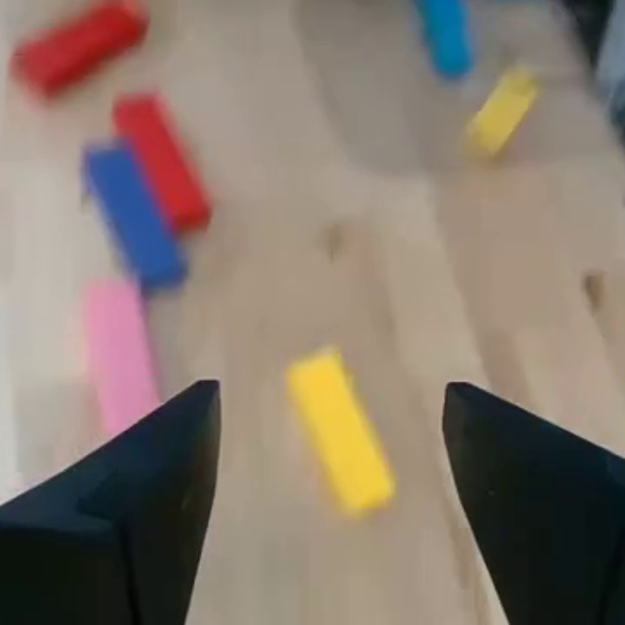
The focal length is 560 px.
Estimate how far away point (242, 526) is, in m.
0.243
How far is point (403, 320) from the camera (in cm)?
30.5
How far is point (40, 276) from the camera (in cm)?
25.6
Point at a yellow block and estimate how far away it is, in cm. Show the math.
Location: (341, 431)
Opposite edges: (308, 359), (374, 506)
Size in pixels = √((374 - 308)² + (506 - 359)²) = 161 px
Physical size ≈ 7.2 cm
Distance from the camera = focal length × physical size / size in pixels = 560 × 7.2 / 161 = 25.0 cm
